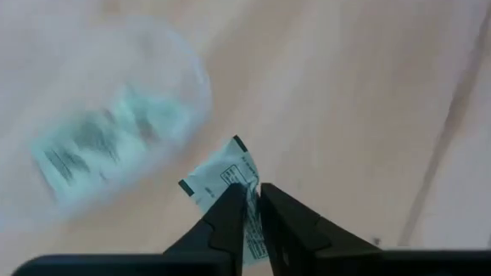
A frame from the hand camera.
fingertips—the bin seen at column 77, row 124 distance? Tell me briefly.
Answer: Close to 14.9 centimeters.
